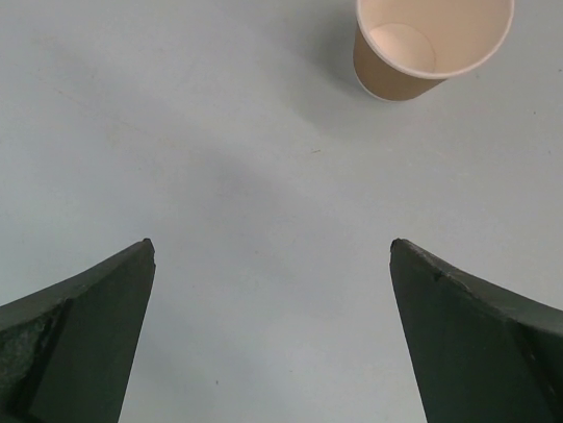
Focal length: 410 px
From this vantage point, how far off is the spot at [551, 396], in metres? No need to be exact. Roughly 0.07 m from the viewpoint.
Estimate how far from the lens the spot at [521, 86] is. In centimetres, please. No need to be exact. About 31 cm from the camera.
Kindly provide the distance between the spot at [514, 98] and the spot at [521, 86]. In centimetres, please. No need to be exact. About 1 cm, straight-line.
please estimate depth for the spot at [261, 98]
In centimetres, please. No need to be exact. 31 cm or so.
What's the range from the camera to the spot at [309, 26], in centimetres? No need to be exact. Around 32 cm.
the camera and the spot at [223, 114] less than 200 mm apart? nope
